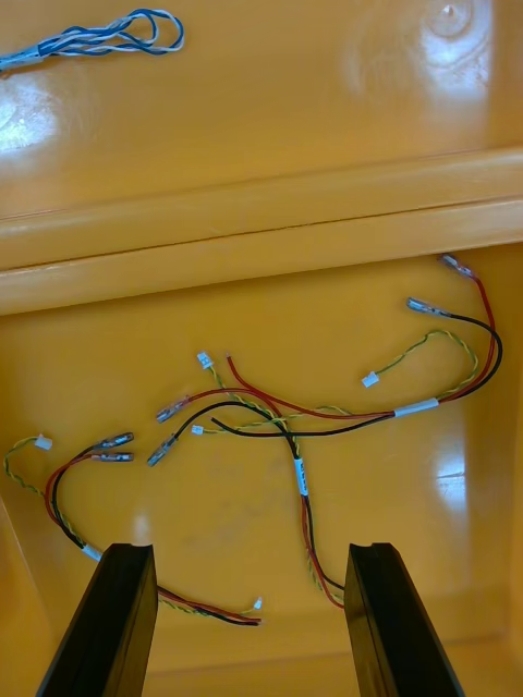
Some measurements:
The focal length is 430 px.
Pixel (x=193, y=19) vs pixel (x=181, y=583): is the first one farther from the camera?
=> no
Is pixel (x=59, y=487) at less than 20 cm from the camera?
=> no
From the camera, how far is pixel (x=444, y=37) in centimeters? Number only.
=> 18.2
Estimate the distance from the camera to pixel (x=143, y=377). Measure in centimeters. Number only.
=> 22.6
Camera-to-pixel (x=21, y=490) range in centimeters? Number only.
=> 24.7
Are the camera and pixel (x=276, y=107) less than 38 cm apart?
=> yes
